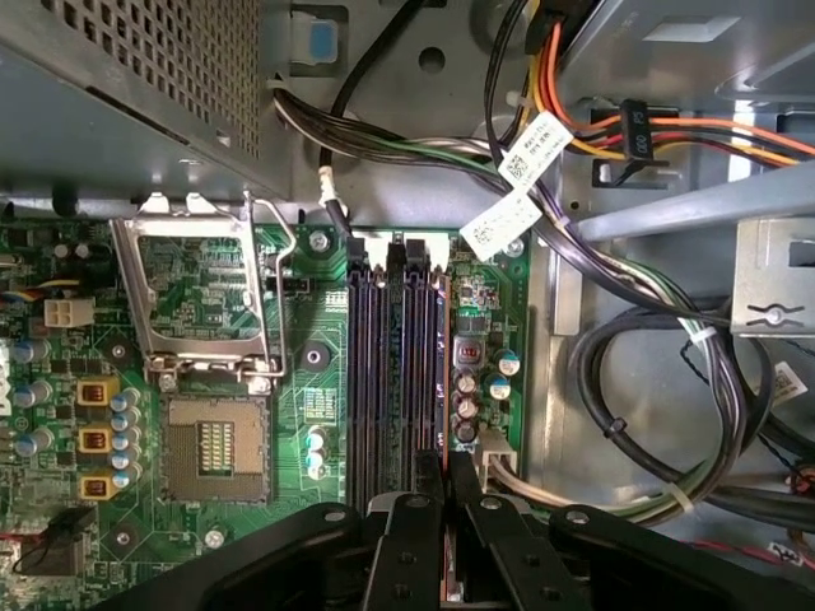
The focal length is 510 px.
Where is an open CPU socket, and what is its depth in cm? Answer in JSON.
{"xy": [213, 447], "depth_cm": 19.3}
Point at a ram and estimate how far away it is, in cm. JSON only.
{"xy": [447, 381], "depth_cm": 18.1}
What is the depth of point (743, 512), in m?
0.160
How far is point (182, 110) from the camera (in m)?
0.101
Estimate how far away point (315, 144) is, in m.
0.191
